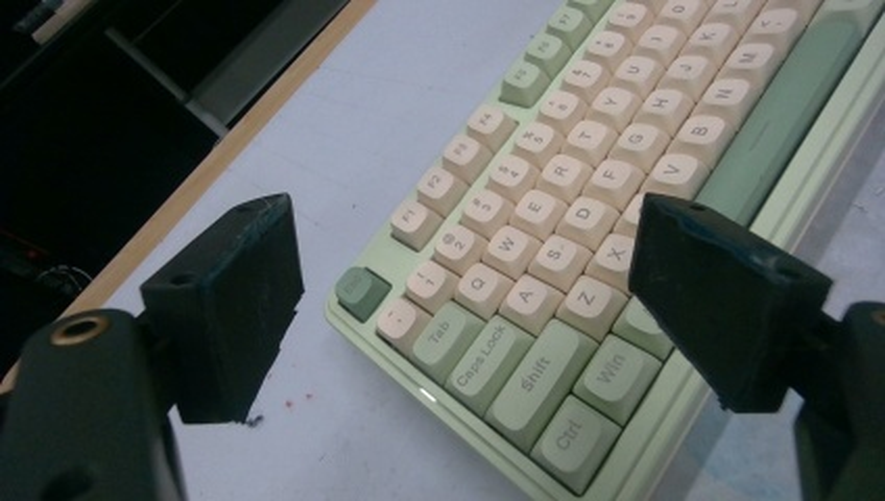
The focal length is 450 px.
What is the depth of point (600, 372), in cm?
13.6
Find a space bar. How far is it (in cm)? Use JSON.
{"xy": [767, 140], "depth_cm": 15.1}
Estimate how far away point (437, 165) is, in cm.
20.7
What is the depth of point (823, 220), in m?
0.157
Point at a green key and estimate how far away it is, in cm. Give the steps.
Location: (360, 287)
Edges: (347, 308), (373, 273)
Apparent span = √((373 - 347)² + (308 - 273)²) = 44 px
Actual span ≈ 1.8 cm
Distance from the camera = focal length × actual span / apparent span = 450 × 1.8 / 44 = 18.4 cm
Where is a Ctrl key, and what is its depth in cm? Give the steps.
Location: (579, 437)
Edges: (555, 474), (597, 412)
Apparent span = √((597 - 555)² + (474 - 412)²) = 75 px
Actual span ≈ 2.1 cm
Distance from the camera = focal length × actual span / apparent span = 450 × 2.1 / 75 = 12.6 cm
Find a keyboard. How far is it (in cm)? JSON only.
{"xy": [698, 99], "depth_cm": 17.6}
